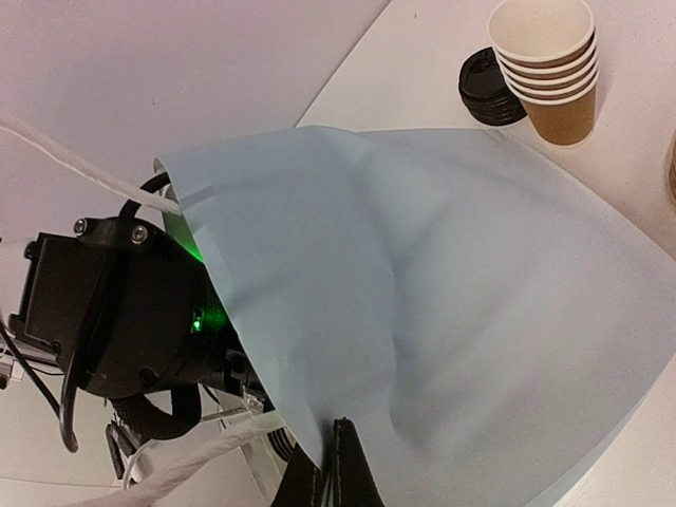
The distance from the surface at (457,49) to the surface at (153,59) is 16.8 inches.
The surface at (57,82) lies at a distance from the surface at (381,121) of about 18.1 inches.
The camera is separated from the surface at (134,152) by 18.8 inches.
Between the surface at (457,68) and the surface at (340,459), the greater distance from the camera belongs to the surface at (457,68).
